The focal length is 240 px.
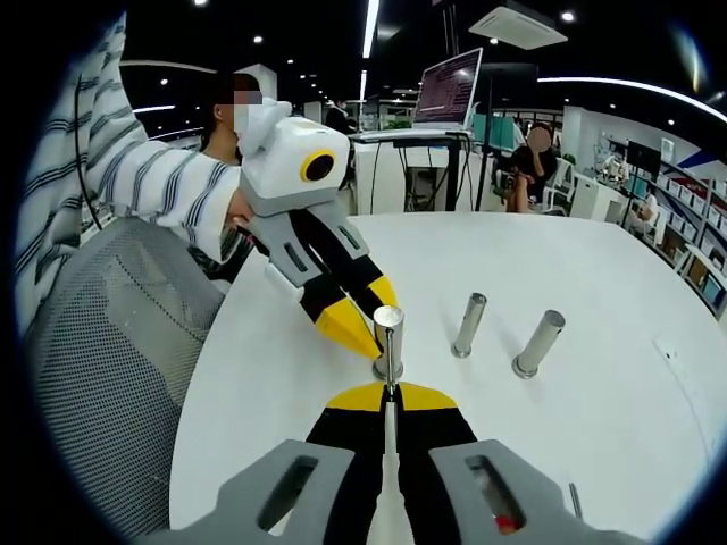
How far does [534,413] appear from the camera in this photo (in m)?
0.14

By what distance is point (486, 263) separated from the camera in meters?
0.33

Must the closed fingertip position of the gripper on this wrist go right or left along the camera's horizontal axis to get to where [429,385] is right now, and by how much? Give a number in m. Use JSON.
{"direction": "right", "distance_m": 0.037}

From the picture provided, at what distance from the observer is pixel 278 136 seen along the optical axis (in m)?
0.12

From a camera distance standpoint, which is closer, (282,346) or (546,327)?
(546,327)

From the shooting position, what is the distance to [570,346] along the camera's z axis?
191 millimetres

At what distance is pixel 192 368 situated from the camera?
19.3 centimetres

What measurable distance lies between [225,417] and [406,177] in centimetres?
197.4

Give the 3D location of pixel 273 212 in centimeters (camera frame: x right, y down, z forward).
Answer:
(-7.6, -4.7, 15.8)

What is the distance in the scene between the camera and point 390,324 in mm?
147

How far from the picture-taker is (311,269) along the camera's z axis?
160 mm

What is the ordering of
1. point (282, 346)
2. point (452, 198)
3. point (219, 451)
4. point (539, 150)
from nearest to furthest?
point (219, 451) < point (282, 346) < point (452, 198) < point (539, 150)

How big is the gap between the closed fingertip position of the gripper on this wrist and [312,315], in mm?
66

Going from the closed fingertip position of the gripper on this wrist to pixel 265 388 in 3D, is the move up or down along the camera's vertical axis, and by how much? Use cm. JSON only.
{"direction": "down", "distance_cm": 3.1}

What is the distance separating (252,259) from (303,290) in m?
0.25

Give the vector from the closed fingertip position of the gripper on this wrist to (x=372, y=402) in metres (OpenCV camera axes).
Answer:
(-0.007, -0.012, -0.038)

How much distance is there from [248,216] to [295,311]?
120mm

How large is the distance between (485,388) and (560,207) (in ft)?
12.05

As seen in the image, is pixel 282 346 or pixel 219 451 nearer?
pixel 219 451

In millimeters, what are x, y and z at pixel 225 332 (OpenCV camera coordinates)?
(-168, 59, 220)

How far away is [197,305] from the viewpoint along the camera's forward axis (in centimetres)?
23.1

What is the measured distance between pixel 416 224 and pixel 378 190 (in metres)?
1.57

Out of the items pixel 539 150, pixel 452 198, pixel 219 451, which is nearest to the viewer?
pixel 219 451

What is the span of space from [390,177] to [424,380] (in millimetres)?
1842

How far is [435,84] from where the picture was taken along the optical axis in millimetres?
541

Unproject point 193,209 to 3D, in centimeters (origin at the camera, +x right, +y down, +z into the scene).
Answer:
(-17.6, -6.5, 17.2)

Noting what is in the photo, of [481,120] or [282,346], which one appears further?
[481,120]
